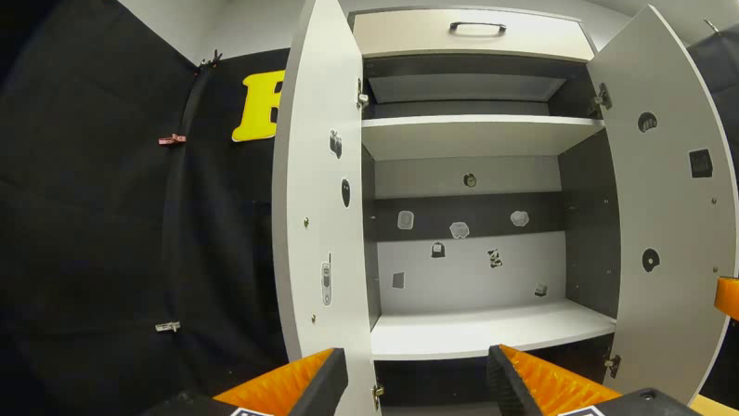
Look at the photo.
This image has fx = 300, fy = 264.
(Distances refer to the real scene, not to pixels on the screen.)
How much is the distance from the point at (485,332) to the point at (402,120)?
18.9 inches.
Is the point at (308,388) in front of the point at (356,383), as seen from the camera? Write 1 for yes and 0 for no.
1
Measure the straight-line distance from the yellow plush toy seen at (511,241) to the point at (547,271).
No yellow plush toy in view.
